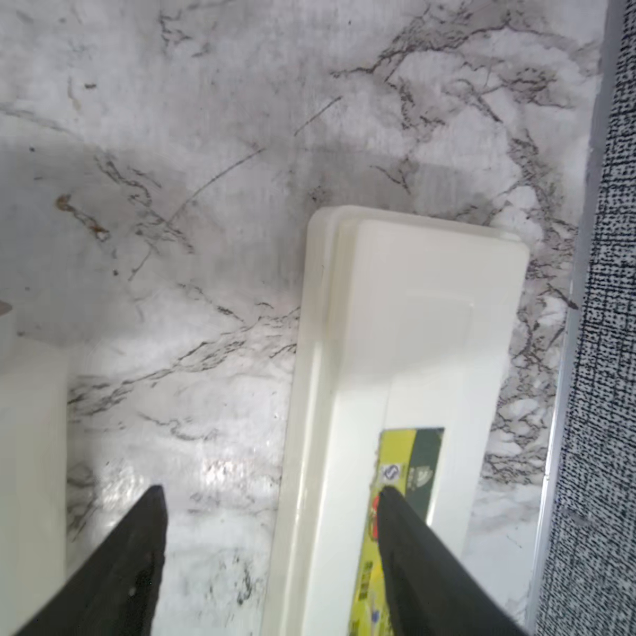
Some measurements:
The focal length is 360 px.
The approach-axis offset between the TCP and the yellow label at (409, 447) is 4.0 cm.
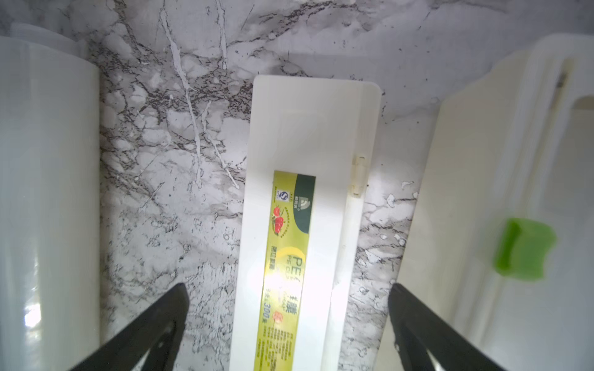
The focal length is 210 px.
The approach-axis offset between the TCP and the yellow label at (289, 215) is 5.2 cm.
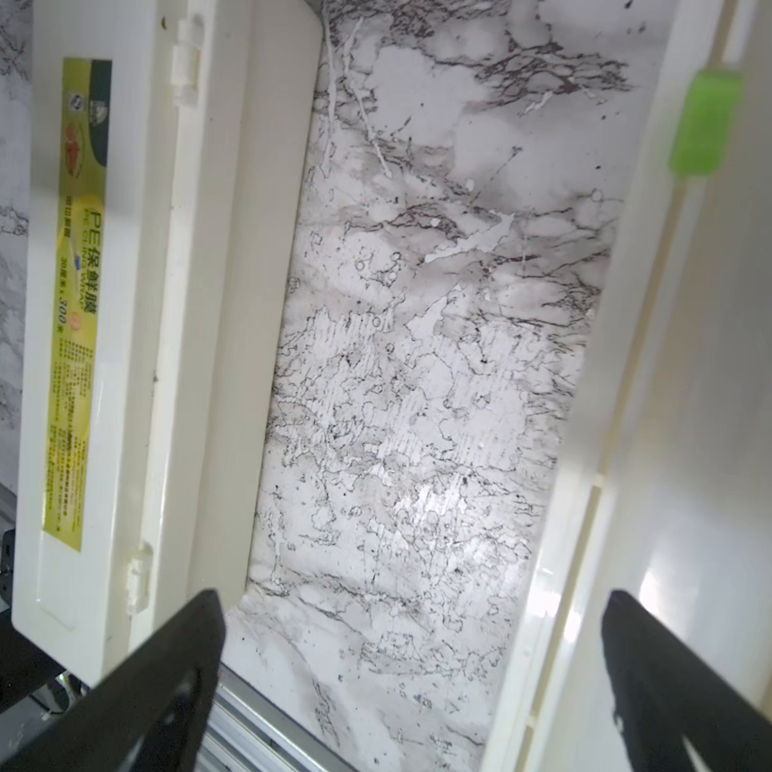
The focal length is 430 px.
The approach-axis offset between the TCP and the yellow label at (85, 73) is 14.9 cm.
